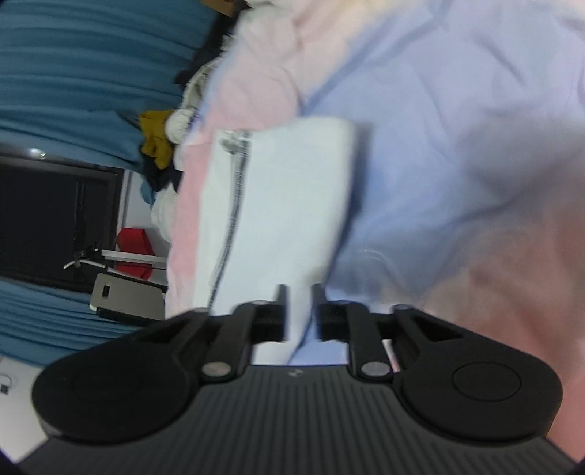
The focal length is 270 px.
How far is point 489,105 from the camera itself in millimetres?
120

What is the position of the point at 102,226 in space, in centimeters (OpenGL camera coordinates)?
(-131.5, 3.1, -149.7)

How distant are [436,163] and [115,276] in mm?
1462

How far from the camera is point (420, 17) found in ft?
0.511

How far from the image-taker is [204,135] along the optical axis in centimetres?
42.7

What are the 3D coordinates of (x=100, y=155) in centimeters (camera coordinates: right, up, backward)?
(-102.3, 38.8, -110.3)

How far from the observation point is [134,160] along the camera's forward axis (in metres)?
1.214

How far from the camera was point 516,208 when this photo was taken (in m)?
0.113

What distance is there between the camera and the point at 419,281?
0.507 feet

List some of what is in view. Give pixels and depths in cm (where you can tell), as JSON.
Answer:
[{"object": "dark drawstring", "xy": [238, 187]}, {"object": "bedsheet", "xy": [457, 146], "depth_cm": 14.0}]

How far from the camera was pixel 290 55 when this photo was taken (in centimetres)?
27.7

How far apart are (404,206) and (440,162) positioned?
3.7 cm

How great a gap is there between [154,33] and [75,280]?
5.684 ft

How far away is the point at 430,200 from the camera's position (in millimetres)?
152

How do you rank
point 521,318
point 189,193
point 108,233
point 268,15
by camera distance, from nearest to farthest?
1. point 521,318
2. point 268,15
3. point 189,193
4. point 108,233

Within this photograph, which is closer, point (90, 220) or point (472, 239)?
point (472, 239)

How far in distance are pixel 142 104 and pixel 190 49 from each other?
402mm

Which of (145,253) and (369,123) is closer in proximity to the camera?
(369,123)
